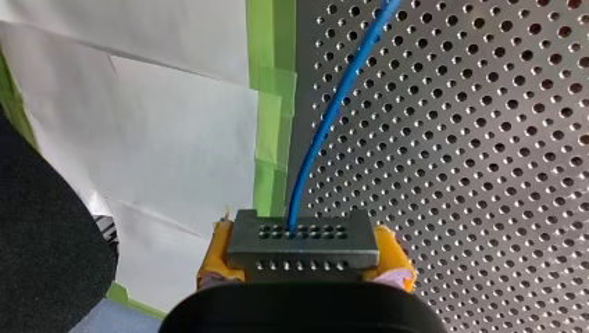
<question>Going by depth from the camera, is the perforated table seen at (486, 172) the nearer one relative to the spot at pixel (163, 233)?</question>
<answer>Yes</answer>
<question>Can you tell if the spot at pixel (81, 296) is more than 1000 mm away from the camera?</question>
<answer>No</answer>
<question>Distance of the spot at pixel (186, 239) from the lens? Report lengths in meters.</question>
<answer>0.609</answer>
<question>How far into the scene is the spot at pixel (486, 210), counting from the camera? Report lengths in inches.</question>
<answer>15.7</answer>
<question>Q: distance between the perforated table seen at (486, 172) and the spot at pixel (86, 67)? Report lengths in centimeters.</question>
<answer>47.0</answer>
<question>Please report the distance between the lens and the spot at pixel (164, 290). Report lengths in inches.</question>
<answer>27.1</answer>
